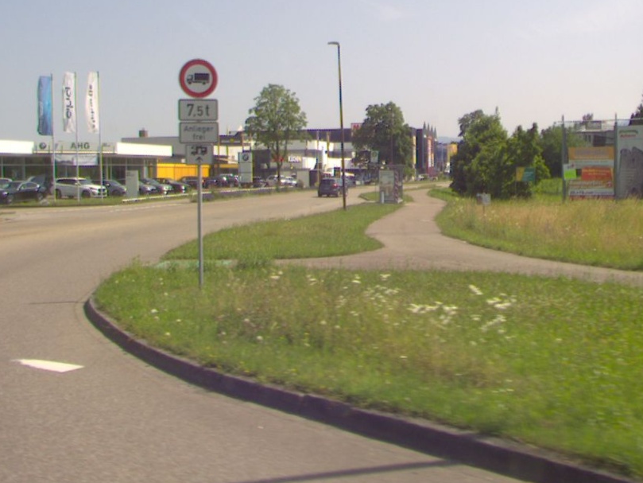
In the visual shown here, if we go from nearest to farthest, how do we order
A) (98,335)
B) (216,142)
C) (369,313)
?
(369,313) < (98,335) < (216,142)

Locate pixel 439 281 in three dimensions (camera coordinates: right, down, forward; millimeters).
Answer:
(1765, 567, 11622)

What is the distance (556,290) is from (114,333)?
560cm

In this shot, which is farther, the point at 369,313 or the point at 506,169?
the point at 506,169

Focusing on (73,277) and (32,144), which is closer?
(73,277)

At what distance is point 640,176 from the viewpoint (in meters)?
38.8

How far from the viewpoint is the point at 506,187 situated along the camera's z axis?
4836cm

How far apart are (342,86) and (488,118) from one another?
42796mm

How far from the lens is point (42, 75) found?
49.2 m

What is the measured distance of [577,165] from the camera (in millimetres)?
39914

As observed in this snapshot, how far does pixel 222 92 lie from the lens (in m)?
12.1

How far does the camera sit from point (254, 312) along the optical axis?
8.33 metres

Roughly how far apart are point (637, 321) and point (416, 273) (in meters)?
5.07

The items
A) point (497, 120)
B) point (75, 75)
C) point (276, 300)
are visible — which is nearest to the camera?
point (276, 300)

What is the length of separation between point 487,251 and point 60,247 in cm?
1124

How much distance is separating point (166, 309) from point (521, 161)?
41.4 meters

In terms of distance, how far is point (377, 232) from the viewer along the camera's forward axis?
2470cm

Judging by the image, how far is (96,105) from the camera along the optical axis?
49.6 metres

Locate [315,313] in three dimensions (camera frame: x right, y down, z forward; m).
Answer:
(-0.04, 0.65, 7.50)

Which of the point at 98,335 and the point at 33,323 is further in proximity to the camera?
the point at 33,323

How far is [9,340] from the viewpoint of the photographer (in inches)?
341

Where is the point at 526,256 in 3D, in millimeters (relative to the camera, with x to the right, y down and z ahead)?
(4528, 307, 17007)

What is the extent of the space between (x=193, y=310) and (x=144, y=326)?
157cm
